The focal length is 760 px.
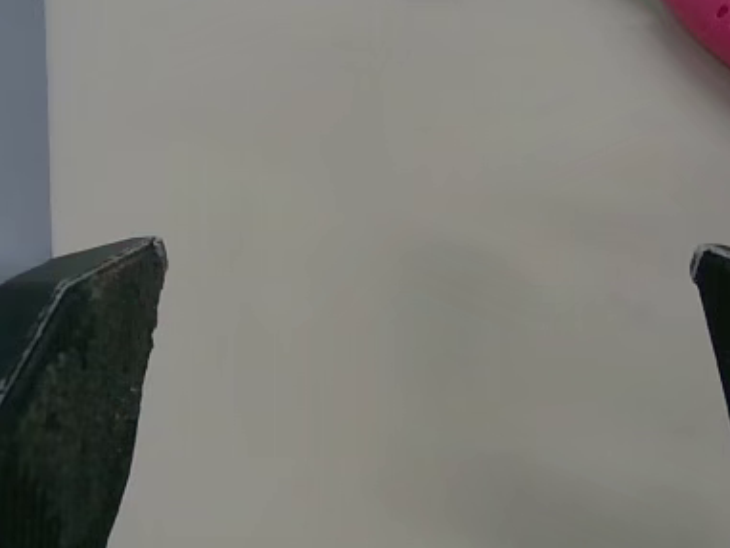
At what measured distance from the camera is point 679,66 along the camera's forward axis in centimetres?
18.7

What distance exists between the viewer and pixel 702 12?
18.0 cm

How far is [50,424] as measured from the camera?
0.214ft

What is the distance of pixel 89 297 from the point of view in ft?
0.246
